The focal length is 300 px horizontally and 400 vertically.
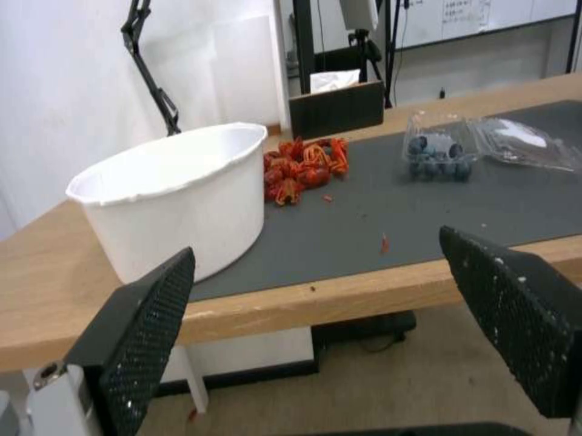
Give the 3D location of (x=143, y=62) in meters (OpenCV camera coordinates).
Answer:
(-0.375, -0.304, 0.752)

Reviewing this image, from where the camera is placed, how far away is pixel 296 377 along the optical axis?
3.964ft

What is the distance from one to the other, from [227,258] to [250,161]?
0.08 m

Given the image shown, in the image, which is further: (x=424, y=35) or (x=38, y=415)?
(x=424, y=35)

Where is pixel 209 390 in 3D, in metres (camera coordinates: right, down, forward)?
(-0.337, 0.536, 1.228)

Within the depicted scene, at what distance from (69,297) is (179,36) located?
633 mm

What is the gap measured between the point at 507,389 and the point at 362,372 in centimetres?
49.5

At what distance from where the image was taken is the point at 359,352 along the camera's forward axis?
1248mm

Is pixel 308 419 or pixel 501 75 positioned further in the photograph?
pixel 501 75

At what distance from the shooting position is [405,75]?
2.86 m

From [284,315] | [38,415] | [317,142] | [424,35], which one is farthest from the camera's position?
[424,35]

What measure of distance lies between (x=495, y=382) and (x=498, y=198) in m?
0.97

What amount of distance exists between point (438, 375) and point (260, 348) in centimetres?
68.4

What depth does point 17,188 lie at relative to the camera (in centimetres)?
92.0

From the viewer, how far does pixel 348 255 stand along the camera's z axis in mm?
312

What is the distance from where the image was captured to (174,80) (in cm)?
82.7

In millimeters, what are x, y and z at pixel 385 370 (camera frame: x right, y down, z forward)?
(380, 447, 1163)

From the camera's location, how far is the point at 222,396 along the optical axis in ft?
3.94

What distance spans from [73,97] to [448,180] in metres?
0.97

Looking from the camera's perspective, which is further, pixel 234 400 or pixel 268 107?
pixel 234 400

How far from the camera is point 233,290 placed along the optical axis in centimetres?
29.9

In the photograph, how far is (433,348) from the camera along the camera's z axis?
1.20 meters

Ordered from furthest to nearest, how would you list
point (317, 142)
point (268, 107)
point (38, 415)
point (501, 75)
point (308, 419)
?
1. point (501, 75)
2. point (308, 419)
3. point (268, 107)
4. point (317, 142)
5. point (38, 415)
